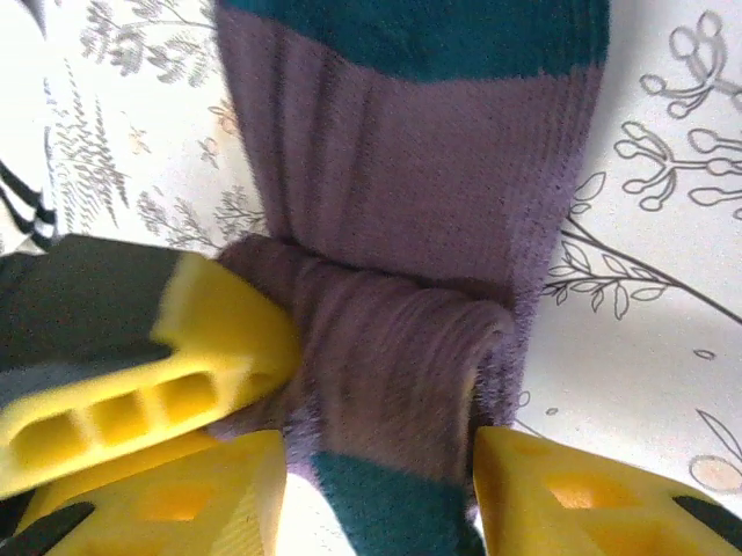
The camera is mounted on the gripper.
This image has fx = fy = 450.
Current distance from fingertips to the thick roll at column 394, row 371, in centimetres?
Roughly 1.7 centimetres
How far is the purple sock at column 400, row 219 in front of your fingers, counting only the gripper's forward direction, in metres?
Roughly 0.035 metres
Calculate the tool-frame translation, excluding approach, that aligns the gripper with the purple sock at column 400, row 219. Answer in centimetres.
Right 0.5 centimetres; up 3.8 centimetres
